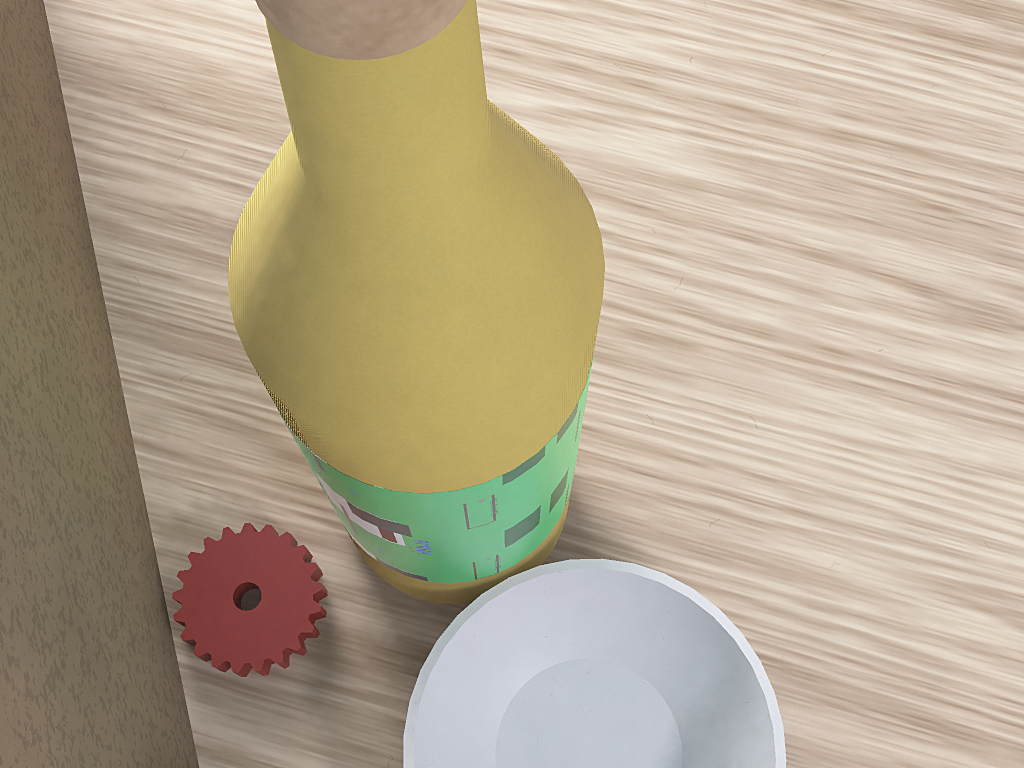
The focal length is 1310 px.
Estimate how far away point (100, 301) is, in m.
0.455
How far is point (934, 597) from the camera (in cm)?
42.8
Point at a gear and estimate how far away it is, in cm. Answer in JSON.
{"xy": [226, 589], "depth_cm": 41.6}
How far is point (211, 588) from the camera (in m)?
0.416
